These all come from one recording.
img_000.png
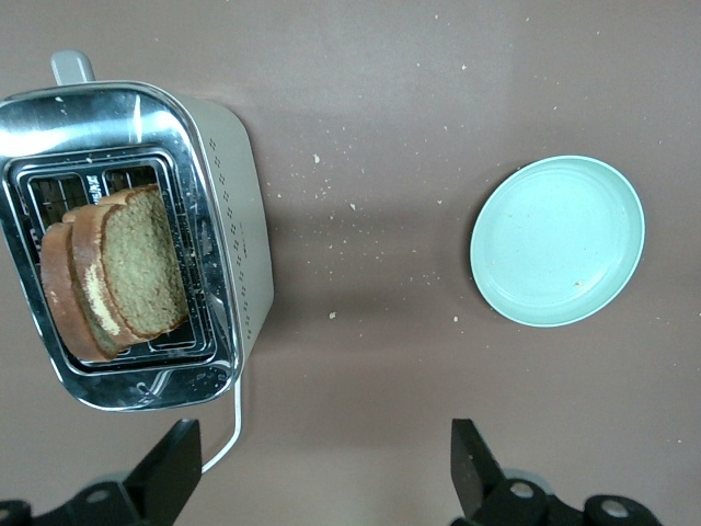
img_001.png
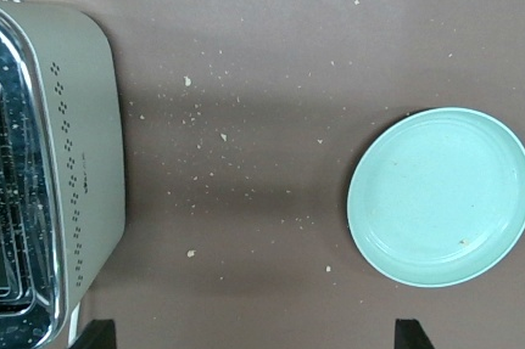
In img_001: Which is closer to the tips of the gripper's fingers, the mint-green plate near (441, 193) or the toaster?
The toaster.

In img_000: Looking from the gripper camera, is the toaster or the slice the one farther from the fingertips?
The toaster.

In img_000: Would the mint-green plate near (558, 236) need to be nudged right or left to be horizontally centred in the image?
Left.

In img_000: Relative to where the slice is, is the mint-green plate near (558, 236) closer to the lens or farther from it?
Farther.

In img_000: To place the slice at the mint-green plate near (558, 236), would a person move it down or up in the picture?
Up.

